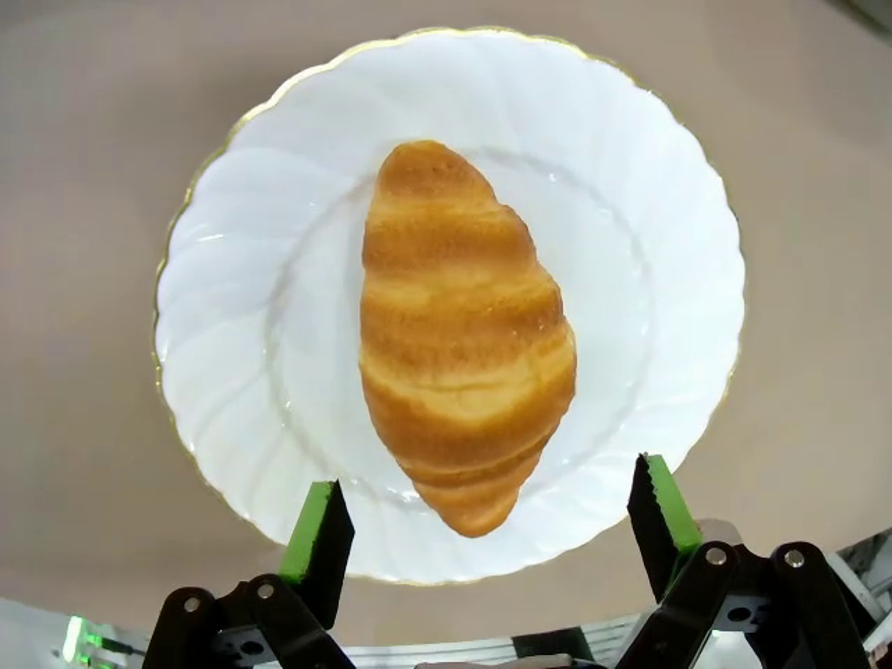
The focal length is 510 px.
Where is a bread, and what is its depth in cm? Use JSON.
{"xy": [466, 340], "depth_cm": 13.3}
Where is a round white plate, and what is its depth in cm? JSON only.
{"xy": [236, 265], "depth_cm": 14.8}
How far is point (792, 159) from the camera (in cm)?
17.5
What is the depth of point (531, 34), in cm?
14.3
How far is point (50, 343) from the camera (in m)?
0.16
